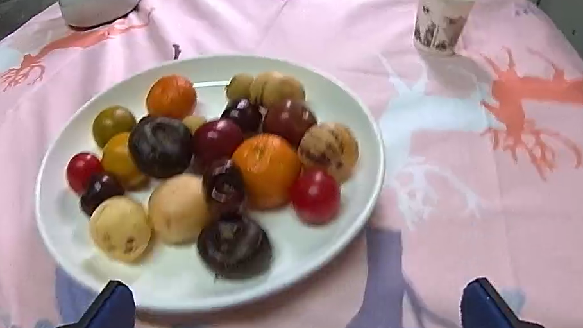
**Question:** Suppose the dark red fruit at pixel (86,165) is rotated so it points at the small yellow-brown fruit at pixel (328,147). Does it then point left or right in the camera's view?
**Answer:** Right

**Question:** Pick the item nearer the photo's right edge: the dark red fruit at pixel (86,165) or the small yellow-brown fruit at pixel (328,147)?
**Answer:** The small yellow-brown fruit

